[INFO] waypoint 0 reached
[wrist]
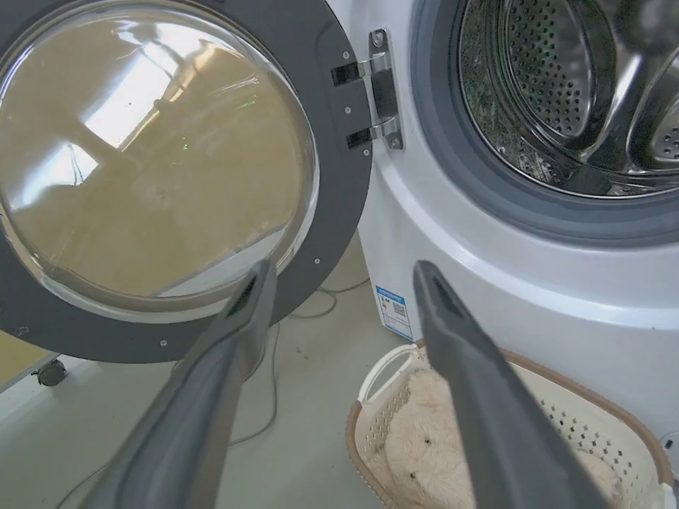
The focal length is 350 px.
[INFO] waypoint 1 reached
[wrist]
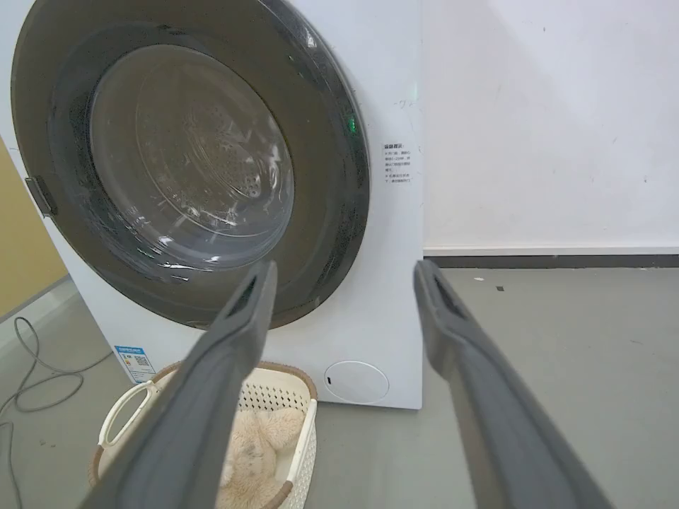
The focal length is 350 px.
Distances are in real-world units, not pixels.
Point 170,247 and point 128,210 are 8.4 cm apart.
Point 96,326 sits 100.0 cm from the camera.
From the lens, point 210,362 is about 7.5 cm away.
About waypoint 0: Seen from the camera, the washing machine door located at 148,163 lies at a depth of 32.0 cm.
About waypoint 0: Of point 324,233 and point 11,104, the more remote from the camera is point 324,233.
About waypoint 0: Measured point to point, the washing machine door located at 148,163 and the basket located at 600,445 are 57.4 cm apart.
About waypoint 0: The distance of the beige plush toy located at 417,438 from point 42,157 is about 47.4 cm.
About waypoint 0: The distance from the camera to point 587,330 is 37.6 cm.
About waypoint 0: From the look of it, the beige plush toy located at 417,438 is 40.3 cm from the camera.
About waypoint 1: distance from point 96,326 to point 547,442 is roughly 121.8 cm
